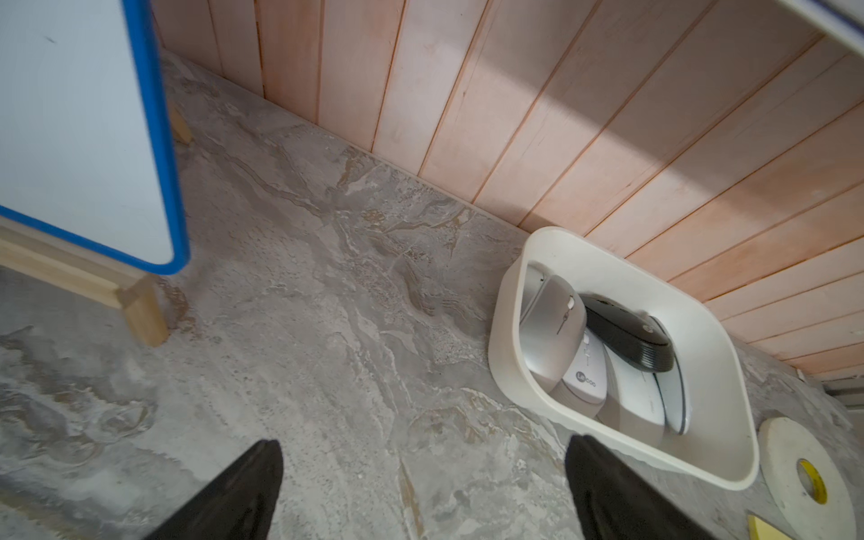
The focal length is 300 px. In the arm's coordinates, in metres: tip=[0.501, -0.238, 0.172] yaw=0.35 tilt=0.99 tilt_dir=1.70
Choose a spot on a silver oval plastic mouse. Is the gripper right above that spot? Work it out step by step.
Silver oval plastic mouse: pixel (553, 317)
Spot straight below the gripper: (358, 447)
Gap right in the image ≈ 0.156 m
Gap up in the image ≈ 0.095 m
Image right, in the arm's axes = (cos(yaw), sin(yaw)) = (cos(0.35), sin(0.35)) = (0.939, 0.343)
Image up, in the arm's axes = (-sin(yaw), cos(yaw)) = (-0.343, 0.939)
Move = gap right × image right + gap up × image up = 0.156 × (0.939, 0.343) + 0.095 × (-0.343, 0.939) = (0.114, 0.143) m
Goal = tip + move = (0.501, -0.238) + (0.114, 0.143) = (0.615, -0.095) m
Length of the move = √(0.114² + 0.143²) = 0.183 m
Lined up (within 0.02 m)? 0.183 ≥ 0.02, so no
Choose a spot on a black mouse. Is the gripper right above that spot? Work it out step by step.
Black mouse: pixel (631, 334)
Spot straight below the gripper: (358, 447)
Gap right in the image ≈ 0.238 m
Gap up in the image ≈ 0.088 m
Image right, in the arm's axes = (cos(yaw), sin(yaw)) = (cos(0.35), sin(0.35)) = (0.939, 0.343)
Image up, in the arm's axes = (-sin(yaw), cos(yaw)) = (-0.343, 0.939)
Move = gap right × image right + gap up × image up = 0.238 × (0.939, 0.343) + 0.088 × (-0.343, 0.939) = (0.193, 0.164) m
Goal = tip + move = (0.501, -0.238) + (0.193, 0.164) = (0.694, -0.074) m
Length of the move = √(0.193² + 0.164²) = 0.253 m
Lined up (within 0.02 m)? 0.253 ≥ 0.02, so no
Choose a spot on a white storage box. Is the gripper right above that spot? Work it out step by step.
White storage box: pixel (715, 452)
Spot straight below the gripper: (358, 447)
Gap right in the image ≈ 0.313 m
Gap up in the image ≈ -0.005 m
Image right, in the arm's axes = (cos(yaw), sin(yaw)) = (cos(0.35), sin(0.35)) = (0.939, 0.343)
Image up, in the arm's axes = (-sin(yaw), cos(yaw)) = (-0.343, 0.939)
Move = gap right × image right + gap up × image up = 0.313 × (0.939, 0.343) + (-0.005) × (-0.343, 0.939) = (0.296, 0.103) m
Goal = tip + move = (0.501, -0.238) + (0.296, 0.103) = (0.797, -0.135) m
Length of the move = √(0.296² + 0.103²) = 0.313 m
Lined up (within 0.02 m)? 0.313 ≥ 0.02, so no
